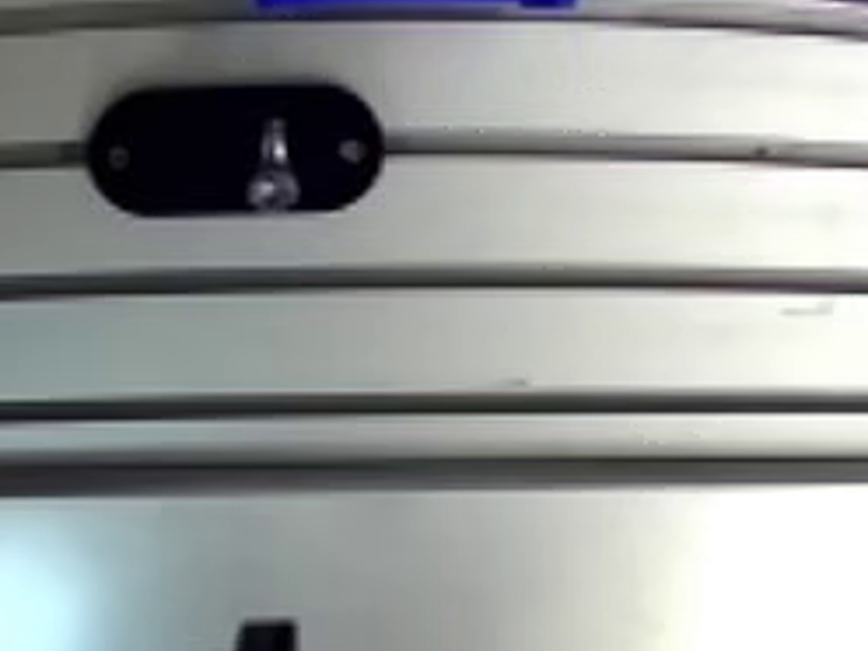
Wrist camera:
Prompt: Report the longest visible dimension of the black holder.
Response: 105mm.

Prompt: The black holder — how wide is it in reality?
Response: 47mm.

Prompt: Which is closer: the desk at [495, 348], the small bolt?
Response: The small bolt.

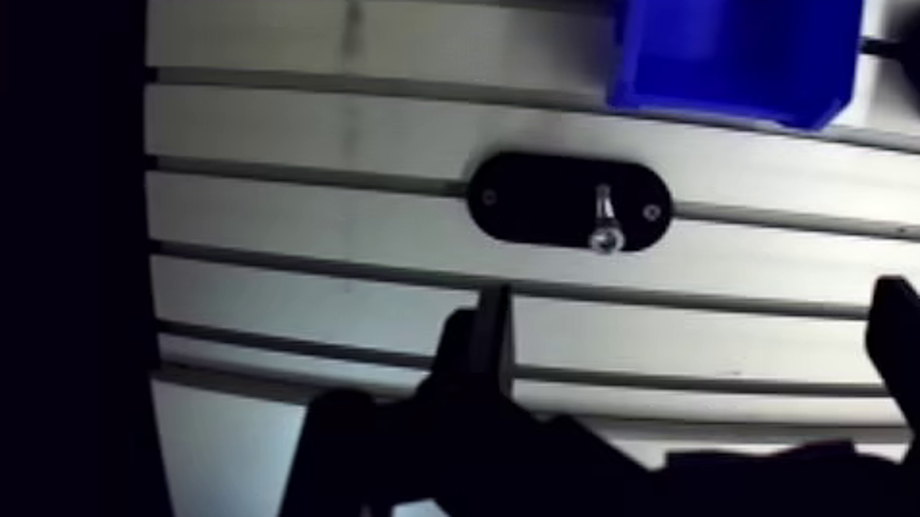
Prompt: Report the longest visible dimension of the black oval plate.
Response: 107mm.

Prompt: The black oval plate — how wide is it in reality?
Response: 46mm.

